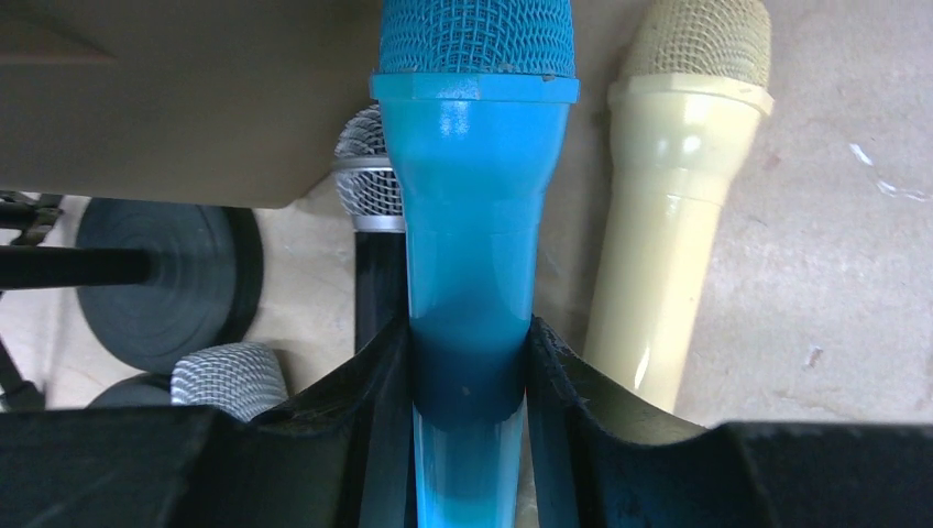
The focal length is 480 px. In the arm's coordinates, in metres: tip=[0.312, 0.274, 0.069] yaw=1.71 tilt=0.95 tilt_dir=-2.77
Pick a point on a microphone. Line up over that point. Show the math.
Microphone: pixel (691, 101)
Where the gripper would land: (469, 355)
Error right in the picture ≈ 0.067 m
Error up in the picture ≈ 0.074 m
Picture right, in the arm's axes = (cos(yaw), sin(yaw)) = (cos(1.71), sin(1.71)) = (-0.139, 0.990)
Picture up, in the arm's axes = (-sin(yaw), cos(yaw)) = (-0.990, -0.139)
Move = error right · picture right + error up · picture up = 0.067 · (-0.139, 0.990) + 0.074 · (-0.990, -0.139) = (-0.083, 0.056) m
Target = tip + move = (0.312, 0.274) + (-0.083, 0.056) = (0.229, 0.330) m
Distance to move = √((-0.083)² + 0.056²) = 0.100 m
Already lined up (within 0.02 m)? 0.100 ≥ 0.02, so no
